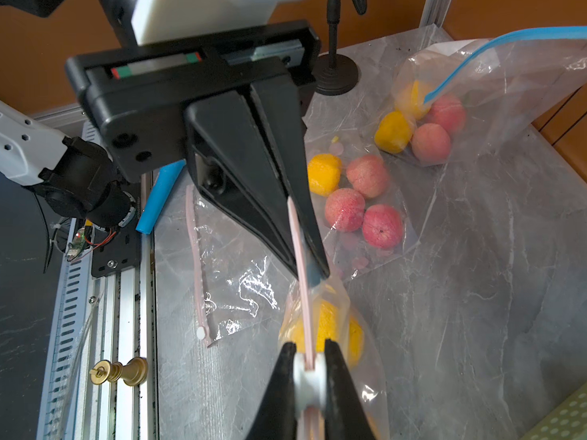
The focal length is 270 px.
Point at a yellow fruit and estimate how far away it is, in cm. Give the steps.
Position in the image: (395, 128)
Edges: (379, 124), (409, 140)
Size in the image = sqrt((409 - 379)^2 + (140 - 124)^2) = 34 px
True size: about 5.7 cm
Distance = focal length * true size / size in the image = 270 * 5.7 / 34 = 45.3 cm
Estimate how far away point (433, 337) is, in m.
0.36
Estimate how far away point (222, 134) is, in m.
0.10
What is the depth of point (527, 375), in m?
0.33
